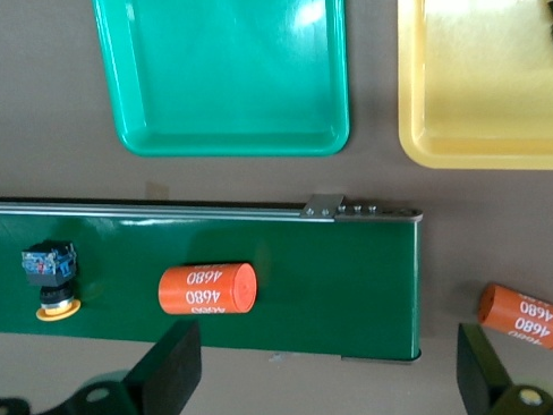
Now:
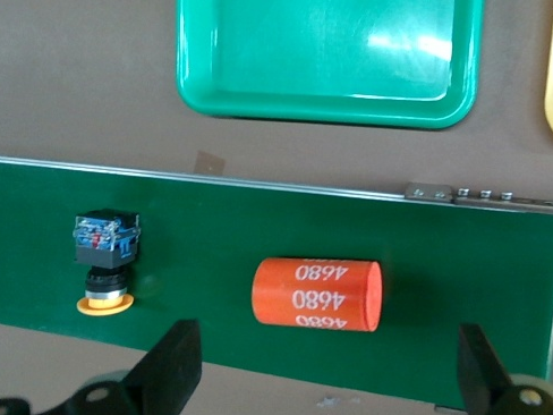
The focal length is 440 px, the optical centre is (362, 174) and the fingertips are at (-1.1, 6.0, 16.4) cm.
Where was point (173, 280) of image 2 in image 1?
[108, 286]
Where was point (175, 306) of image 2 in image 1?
[113, 305]
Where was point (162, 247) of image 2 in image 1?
[95, 263]
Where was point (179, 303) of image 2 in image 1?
[116, 302]
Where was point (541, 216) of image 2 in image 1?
[392, 224]
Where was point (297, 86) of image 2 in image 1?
[215, 127]
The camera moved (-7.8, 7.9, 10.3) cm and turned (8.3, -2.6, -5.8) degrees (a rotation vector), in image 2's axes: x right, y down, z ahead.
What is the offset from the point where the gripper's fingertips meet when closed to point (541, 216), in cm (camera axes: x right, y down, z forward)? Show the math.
In image 1: (392, 224)
Lens distortion: small
Without the rotation = (392, 224) rotated by (-8.3, 2.6, 5.8) degrees = (405, 294)
Disparity in x = 405 - 541 = -136 px
Pixels from centre = 405 - 362 = 43 px
Depth = (focal length * move right - pixels from centre * move ahead) / disparity = (440 * (-7.8) - 43 * 10.3) / (-136) = (-3432 - 442.9) / (-136) = -3874.9 / (-136) = 28.5 cm
Right of the camera = (x - centre x) * depth / focal length = (541 - 362) * 28.5 / 440 = 11.6 cm
Down from the camera = (y - centre y) * depth / focal length = (216 - 174) * 28.5 / 440 = 2.7 cm
Offset = (right, down, depth) - fingertips = (11.6, 2.7, 28.5) - (-1.1, 6.0, 16.4) = (12.7, -3.3, 12.1) cm
If I closed now, would that point be between the fingertips? no
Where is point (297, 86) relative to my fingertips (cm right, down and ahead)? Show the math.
In image 1: (215, 127)
Lens distortion: small
Without the rotation = (215, 127) rotated by (-8.3, 2.6, 5.8) degrees = (240, 178)
Disparity in y = 178 - 86 = 92 px
Pixels from centre = 178 - 174 = 4 px
Depth = (focal length * move down - pixels from centre * move ahead) / disparity = (440 * 7.9 - 4 * 10.3) / 92 = (3476 - 41.2) / 92 = 3434.8 / 92 = 37.3 cm
Right of the camera = (x - centre x) * depth / focal length = (297 - 362) * 37.3 / 440 = -5.5 cm
Down from the camera = (y - centre y) * depth / focal length = (86 - 174) * 37.3 / 440 = -7.5 cm
Offset = (right, down, depth) - fingertips = (-5.5, -7.5, 37.3) - (-1.1, 6.0, 16.4) = (-4.4, -13.5, 20.9) cm
If I closed now, would that point be between the fingertips? no
